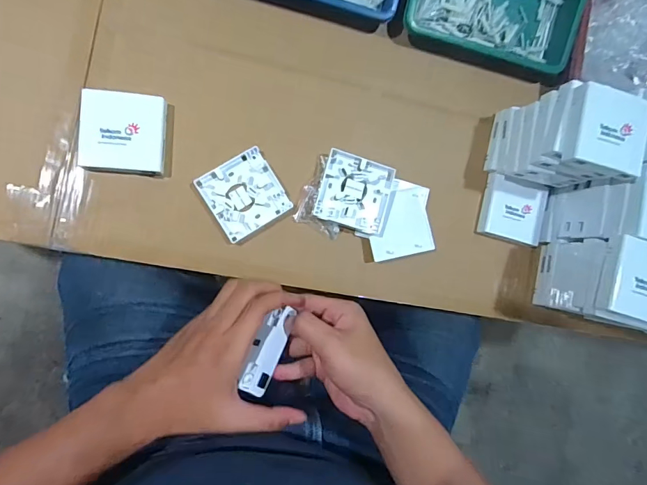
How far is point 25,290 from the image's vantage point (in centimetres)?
107.5

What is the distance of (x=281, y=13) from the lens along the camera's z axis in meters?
0.52

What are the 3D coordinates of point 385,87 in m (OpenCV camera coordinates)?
(0.087, -0.217, 0.558)

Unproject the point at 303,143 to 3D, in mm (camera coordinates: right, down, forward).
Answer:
(-29, -148, 601)

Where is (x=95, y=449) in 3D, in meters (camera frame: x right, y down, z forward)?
(-0.180, 0.164, 0.321)

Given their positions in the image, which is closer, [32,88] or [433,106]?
[32,88]

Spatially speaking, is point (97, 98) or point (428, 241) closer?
point (97, 98)

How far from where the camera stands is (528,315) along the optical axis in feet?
1.86

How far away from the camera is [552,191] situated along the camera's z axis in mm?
551

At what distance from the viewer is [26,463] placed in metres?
0.31

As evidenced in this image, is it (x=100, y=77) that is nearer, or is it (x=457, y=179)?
(x=100, y=77)

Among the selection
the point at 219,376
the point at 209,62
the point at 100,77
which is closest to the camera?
the point at 219,376

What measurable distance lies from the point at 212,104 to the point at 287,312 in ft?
1.09

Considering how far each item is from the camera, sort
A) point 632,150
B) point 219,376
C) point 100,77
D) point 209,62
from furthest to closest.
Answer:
point 209,62, point 100,77, point 632,150, point 219,376

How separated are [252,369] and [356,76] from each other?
413mm

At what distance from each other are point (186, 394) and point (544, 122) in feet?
1.56

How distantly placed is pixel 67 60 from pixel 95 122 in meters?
0.09

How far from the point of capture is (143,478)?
1.166ft

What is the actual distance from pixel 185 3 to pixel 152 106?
14.7 centimetres

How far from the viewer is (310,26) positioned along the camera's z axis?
0.53 metres

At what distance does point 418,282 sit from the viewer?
1.772ft

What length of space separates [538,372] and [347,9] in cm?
158.3

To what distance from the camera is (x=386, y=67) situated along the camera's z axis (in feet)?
1.80
